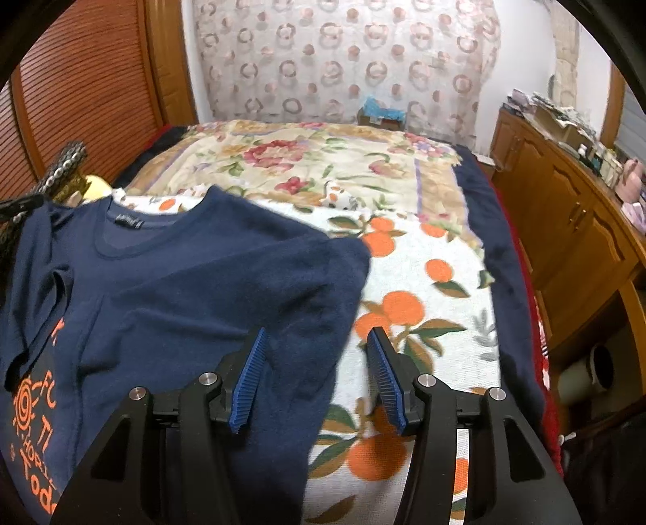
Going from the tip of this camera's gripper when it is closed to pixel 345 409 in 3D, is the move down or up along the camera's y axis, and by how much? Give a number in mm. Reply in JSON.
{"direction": "down", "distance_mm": 32}

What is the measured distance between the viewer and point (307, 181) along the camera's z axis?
0.74 meters

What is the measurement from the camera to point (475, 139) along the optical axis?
141.6 centimetres

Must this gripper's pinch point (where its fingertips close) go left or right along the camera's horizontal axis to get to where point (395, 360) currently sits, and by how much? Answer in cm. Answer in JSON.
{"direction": "right", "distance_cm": 3.0}

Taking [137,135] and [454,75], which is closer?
[137,135]

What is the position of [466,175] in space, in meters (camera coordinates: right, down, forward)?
(0.586, -0.358, 0.796)

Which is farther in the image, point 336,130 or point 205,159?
point 336,130

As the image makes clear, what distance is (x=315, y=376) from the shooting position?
0.360 ft

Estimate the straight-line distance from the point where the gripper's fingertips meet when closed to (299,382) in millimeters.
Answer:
29

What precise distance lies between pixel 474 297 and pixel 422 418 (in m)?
0.11

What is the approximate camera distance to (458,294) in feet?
0.47

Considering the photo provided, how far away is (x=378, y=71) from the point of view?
51.03 inches

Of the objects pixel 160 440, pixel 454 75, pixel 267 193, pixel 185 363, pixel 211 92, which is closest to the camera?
pixel 160 440

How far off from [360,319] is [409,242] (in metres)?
0.07

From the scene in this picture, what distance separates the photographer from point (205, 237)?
0.18 meters

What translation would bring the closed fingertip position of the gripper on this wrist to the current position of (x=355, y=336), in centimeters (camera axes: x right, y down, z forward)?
(2.0, 0.1, 0.2)

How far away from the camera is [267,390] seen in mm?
103

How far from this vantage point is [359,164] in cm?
82.7

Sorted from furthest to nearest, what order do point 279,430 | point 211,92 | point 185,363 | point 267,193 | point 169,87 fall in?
point 211,92 → point 169,87 → point 267,193 → point 185,363 → point 279,430

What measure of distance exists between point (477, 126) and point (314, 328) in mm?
2036

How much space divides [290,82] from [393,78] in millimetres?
760

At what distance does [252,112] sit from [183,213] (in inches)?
78.22

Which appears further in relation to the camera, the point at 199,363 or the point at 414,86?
the point at 414,86

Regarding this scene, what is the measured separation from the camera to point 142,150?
886 mm

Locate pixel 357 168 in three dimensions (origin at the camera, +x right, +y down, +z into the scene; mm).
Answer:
(143, -342, 805)

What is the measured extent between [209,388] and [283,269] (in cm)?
7.8

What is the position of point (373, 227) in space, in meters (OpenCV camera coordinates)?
(0.043, -0.030, 0.185)
